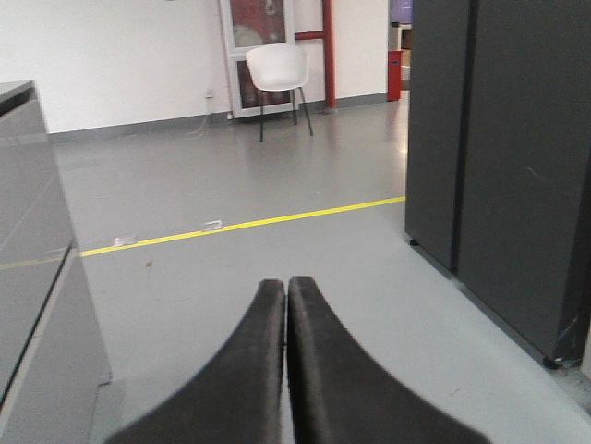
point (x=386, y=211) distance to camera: 94.9 in
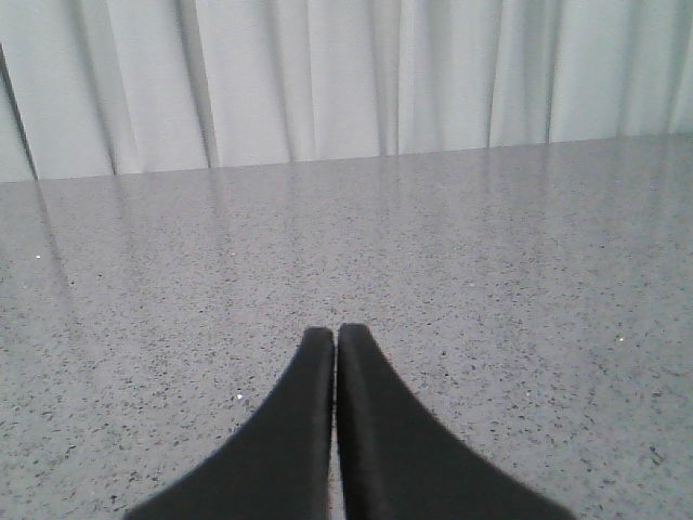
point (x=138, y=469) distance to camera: 9.9 in
